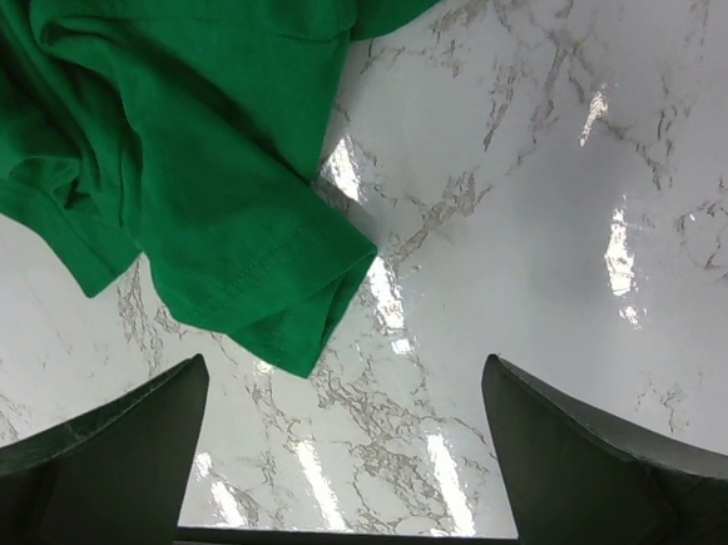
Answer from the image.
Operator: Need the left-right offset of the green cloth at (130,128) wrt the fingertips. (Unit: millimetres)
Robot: 78 mm left.
